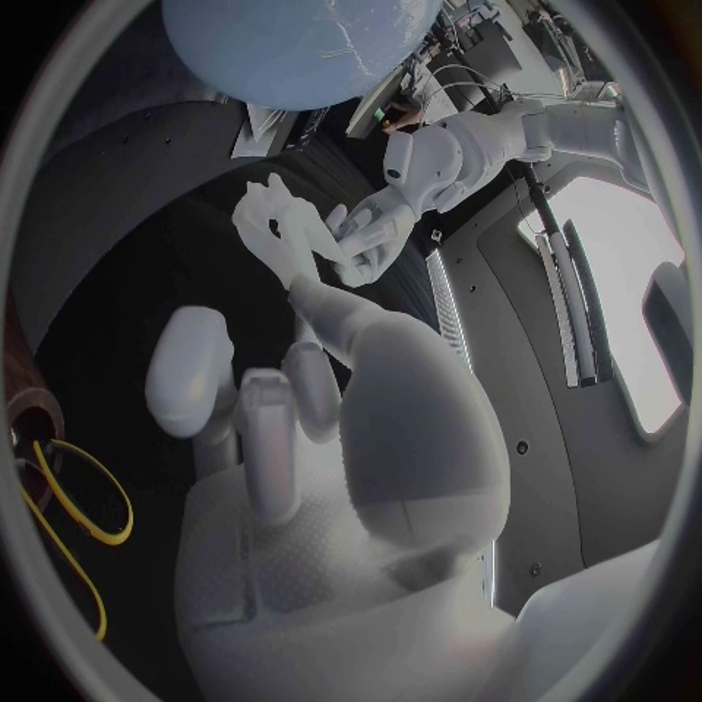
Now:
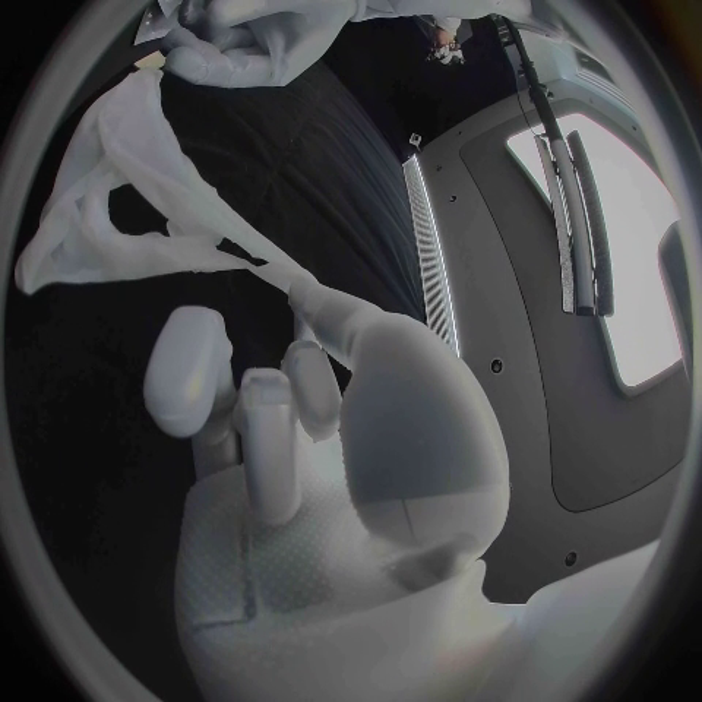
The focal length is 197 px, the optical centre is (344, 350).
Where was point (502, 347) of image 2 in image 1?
[526, 428]
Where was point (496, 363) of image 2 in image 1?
[521, 444]
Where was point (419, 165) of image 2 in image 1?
[440, 259]
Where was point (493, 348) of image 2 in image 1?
[518, 430]
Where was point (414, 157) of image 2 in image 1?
[436, 251]
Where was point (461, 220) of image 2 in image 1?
[481, 309]
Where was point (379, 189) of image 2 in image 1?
[406, 286]
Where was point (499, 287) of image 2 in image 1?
[520, 369]
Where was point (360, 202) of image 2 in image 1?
[390, 301]
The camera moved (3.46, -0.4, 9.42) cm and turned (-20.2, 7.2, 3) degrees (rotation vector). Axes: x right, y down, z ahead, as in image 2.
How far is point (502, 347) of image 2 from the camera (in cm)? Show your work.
Same point in image 1: (526, 428)
Lens distortion: too large to triangulate
Depth by eye ~ 109.6 cm
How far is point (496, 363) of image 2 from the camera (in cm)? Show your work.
Same point in image 1: (521, 444)
Lens distortion: too large to triangulate
Depth by eye ~ 111.1 cm
